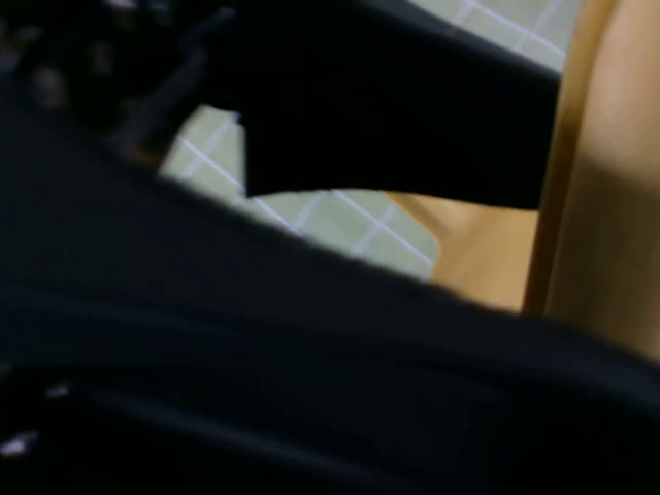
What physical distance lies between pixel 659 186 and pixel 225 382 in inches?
2.47

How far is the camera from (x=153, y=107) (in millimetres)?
104

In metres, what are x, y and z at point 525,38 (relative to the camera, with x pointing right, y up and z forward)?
(0.133, 0.150, 0.424)

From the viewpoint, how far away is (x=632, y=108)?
86mm

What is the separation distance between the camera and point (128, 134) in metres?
0.10

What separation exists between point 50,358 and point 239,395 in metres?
0.02

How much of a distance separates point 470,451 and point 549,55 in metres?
0.41

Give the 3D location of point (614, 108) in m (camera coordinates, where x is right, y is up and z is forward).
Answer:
(0.040, 0.021, 0.087)

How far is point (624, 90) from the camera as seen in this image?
0.09m

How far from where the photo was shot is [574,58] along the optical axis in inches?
3.62

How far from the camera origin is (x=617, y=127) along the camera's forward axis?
0.285 feet

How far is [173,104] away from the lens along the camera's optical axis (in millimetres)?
107

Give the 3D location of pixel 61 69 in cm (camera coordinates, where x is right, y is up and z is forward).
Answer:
(-3.6, 2.6, 8.5)

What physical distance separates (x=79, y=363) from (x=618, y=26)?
0.08m

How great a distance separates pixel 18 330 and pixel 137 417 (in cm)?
1.2

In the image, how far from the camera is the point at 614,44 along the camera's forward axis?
0.09 m

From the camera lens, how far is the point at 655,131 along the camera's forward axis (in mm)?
84

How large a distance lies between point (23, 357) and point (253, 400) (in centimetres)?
1.9
